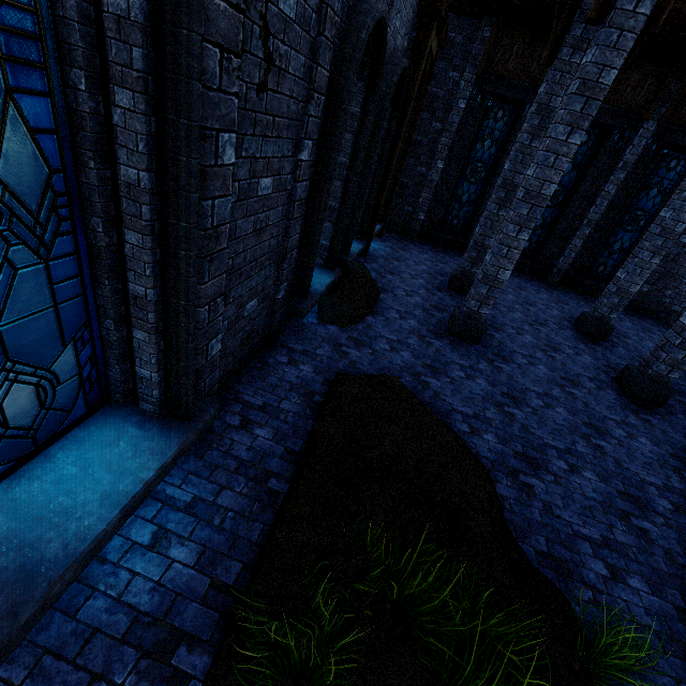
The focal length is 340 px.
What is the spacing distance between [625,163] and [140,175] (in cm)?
1529

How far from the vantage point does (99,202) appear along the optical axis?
2.23 m

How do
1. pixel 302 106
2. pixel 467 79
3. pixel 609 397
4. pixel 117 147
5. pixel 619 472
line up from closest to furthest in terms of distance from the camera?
pixel 117 147, pixel 302 106, pixel 619 472, pixel 609 397, pixel 467 79

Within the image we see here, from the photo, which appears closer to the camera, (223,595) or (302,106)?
(223,595)

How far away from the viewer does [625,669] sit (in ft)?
9.68

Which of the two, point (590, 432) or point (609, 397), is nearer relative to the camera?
point (590, 432)

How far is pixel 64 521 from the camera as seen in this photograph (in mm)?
2354

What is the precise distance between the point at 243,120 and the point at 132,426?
2.84 meters

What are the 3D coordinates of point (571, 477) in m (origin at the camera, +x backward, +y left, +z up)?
(-4.90, -3.27, -1.92)

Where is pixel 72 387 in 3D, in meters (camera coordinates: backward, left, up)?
(-2.69, 2.12, -0.35)

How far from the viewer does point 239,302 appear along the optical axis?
13.5ft

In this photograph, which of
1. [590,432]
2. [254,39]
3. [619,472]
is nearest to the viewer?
[254,39]

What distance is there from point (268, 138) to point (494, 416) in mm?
5102

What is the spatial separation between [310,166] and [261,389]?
310 centimetres

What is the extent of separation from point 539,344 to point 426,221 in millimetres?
7857

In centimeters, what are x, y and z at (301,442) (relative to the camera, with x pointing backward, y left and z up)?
(-423, 51, -122)

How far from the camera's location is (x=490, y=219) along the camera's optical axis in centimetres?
921

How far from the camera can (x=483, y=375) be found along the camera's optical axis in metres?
6.65

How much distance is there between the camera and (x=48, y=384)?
2.48m

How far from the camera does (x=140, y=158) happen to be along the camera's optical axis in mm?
2027

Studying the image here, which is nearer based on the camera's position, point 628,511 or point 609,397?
point 628,511

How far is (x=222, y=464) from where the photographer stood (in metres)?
3.71

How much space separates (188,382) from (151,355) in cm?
39
